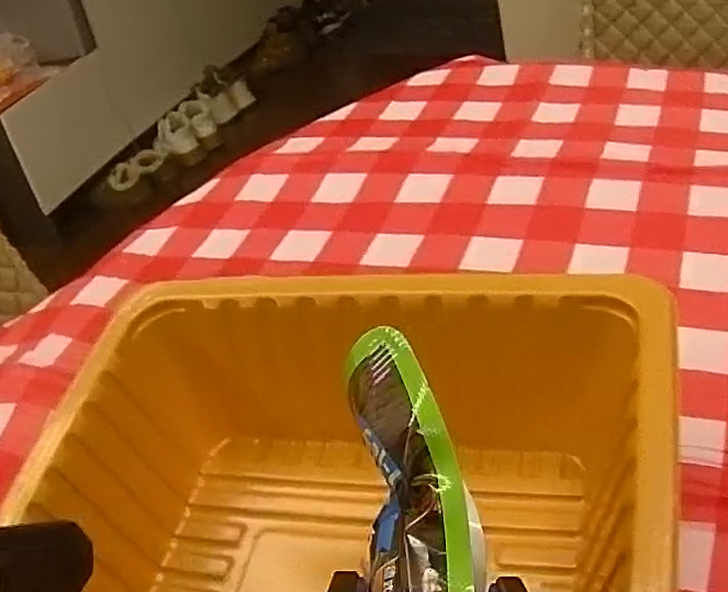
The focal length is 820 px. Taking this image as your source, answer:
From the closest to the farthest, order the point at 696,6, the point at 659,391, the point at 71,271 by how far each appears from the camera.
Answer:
the point at 659,391, the point at 696,6, the point at 71,271

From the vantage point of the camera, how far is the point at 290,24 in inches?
112.26

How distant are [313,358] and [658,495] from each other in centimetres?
15.1

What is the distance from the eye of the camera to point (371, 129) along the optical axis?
55.6 cm

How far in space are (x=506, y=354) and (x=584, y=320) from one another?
0.031m

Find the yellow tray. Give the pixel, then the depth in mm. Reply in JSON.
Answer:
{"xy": [652, 409], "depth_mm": 225}

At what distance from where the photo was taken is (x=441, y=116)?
1.808ft

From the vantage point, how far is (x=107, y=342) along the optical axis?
1.020 feet

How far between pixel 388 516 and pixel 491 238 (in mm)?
291

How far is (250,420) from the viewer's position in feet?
1.101

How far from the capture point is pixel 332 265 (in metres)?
0.437

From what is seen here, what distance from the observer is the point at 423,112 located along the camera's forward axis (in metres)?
0.560

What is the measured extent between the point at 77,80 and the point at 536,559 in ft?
7.049

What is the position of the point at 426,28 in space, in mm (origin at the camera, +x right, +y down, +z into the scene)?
(213, -977, 2866)

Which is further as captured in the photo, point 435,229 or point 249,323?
point 435,229

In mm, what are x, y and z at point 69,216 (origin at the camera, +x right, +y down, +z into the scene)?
(-831, -237, 2214)

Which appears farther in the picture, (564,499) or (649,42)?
(649,42)

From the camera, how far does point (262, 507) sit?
12.24 inches
